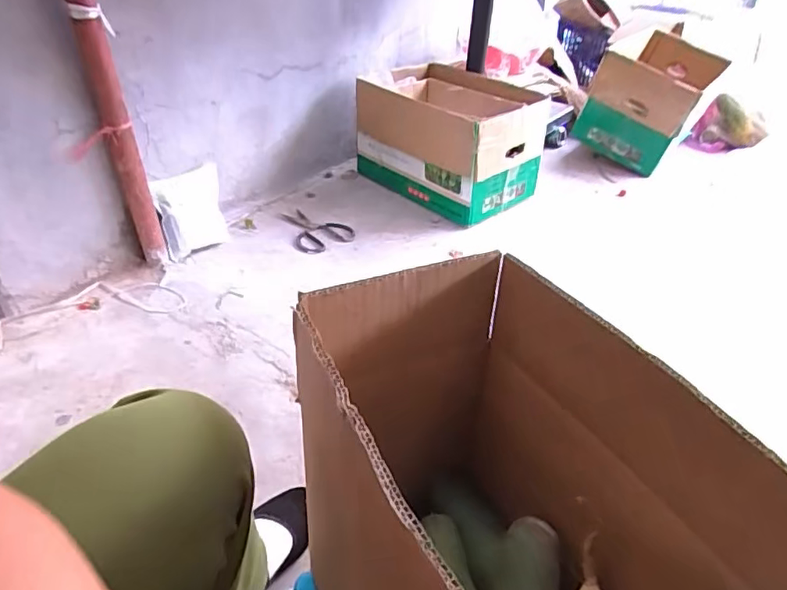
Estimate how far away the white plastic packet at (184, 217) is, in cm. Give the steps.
Edge pixels: (181, 173), (204, 248)
Physical size ≈ 19.4 cm
Apparent size = √((204 - 181)² + (248 - 173)²) = 78 px
Focal length ≈ 560 px
Depth = focal length × physical size / apparent size = 560 × 19.4 / 78 = 139.3 cm
